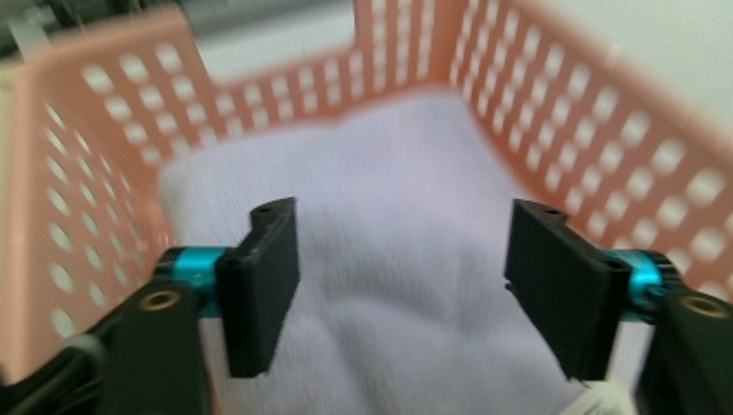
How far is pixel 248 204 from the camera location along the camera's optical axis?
0.814ft

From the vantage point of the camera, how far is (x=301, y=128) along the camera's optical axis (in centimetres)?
28.3

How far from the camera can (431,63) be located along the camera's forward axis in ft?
0.979

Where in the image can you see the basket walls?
(415, 44)

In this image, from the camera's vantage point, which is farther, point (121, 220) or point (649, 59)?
point (649, 59)

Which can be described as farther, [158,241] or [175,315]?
[158,241]

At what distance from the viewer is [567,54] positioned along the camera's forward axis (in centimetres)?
21.0

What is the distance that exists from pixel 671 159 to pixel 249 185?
238 mm

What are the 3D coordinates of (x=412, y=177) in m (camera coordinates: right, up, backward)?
(0.033, 0.020, -0.262)

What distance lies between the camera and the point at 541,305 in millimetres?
90

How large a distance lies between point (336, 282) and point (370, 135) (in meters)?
0.114

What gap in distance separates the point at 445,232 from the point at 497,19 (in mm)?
146

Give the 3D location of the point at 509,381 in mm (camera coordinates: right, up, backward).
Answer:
(75, -91, -193)

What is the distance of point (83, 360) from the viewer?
60 millimetres

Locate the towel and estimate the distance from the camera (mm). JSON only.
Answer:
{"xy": [389, 199], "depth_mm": 251}

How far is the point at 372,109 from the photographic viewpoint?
0.296m

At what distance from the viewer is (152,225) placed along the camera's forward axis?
25.4cm

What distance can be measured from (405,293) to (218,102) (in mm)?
178

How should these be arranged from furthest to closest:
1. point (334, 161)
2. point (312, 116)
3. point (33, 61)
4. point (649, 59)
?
point (649, 59), point (312, 116), point (334, 161), point (33, 61)
